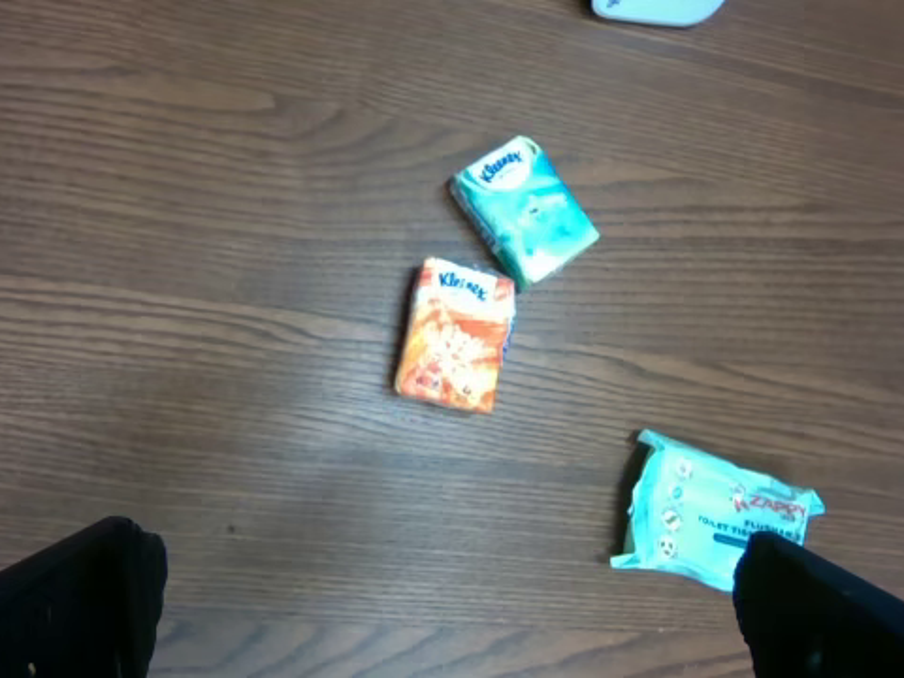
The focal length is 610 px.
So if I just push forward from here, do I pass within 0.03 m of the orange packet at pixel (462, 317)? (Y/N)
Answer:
N
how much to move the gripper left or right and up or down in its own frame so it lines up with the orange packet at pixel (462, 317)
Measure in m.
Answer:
0.009 m to the right, 0.057 m down
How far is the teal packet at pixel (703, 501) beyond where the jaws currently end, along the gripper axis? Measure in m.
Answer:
approximately 0.199 m
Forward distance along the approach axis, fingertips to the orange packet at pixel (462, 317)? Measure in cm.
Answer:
approximately 22.1 cm
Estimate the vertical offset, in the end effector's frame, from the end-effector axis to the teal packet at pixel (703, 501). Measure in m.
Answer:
0.161 m down
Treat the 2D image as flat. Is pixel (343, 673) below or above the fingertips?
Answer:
below
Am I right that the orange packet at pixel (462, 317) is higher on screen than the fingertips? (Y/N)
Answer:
Y
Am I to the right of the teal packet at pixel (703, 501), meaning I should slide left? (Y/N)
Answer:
N
